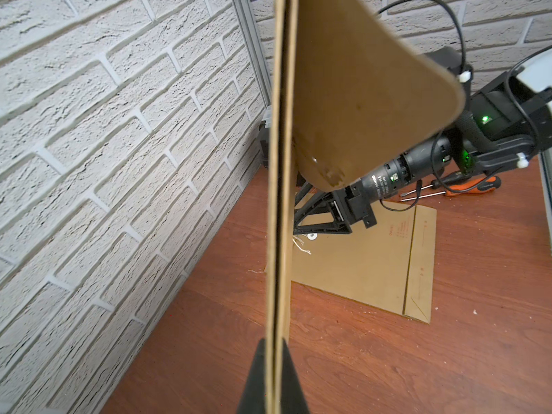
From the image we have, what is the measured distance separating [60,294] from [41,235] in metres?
0.111

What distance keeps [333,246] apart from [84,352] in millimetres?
565

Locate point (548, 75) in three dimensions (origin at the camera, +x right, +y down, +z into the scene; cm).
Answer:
(26.5, -12.0, 23.3)

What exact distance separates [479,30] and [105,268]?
0.909m

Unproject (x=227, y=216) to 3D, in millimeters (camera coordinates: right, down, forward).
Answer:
(-152, 29, 725)

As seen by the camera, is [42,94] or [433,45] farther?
[433,45]

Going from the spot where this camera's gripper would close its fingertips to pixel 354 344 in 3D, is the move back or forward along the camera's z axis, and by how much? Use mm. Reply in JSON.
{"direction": "forward", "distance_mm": 326}

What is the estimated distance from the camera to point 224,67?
0.642m

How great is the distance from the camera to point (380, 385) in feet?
1.232

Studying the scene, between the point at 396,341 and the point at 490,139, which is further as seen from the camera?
the point at 396,341

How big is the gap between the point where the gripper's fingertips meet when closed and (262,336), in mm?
428

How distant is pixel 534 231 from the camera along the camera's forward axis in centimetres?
45.3

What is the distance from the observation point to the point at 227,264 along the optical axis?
613 millimetres

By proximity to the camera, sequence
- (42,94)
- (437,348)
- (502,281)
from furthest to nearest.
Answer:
1. (502,281)
2. (437,348)
3. (42,94)

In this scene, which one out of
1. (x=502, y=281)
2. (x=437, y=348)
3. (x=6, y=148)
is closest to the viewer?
(x=6, y=148)

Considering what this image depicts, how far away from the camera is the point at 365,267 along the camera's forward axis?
49.5 cm

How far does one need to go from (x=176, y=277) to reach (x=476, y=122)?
655 millimetres

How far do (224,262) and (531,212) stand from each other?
0.682 m

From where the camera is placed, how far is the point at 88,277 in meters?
0.443

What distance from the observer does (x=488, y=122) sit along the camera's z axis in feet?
0.843

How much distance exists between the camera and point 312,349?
433 millimetres

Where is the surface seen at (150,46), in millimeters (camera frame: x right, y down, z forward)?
(-250, -299, 469)

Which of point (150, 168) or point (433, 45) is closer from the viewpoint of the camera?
point (150, 168)

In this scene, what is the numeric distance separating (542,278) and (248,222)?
2.012 ft

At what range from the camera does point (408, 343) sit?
400 millimetres

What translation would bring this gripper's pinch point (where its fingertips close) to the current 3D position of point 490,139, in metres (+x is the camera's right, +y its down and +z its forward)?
(0.235, -0.121, 0.164)

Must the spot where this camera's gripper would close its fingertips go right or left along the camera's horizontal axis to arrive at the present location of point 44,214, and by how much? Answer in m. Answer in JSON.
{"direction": "left", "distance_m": 0.372}
